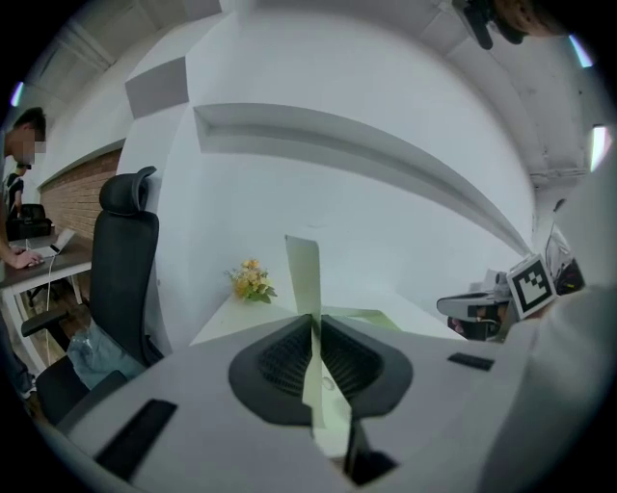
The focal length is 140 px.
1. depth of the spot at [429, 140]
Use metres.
approximately 0.494 metres
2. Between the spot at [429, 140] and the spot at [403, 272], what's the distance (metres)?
approximately 0.710 metres
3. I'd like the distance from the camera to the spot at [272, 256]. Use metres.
approximately 0.632 metres
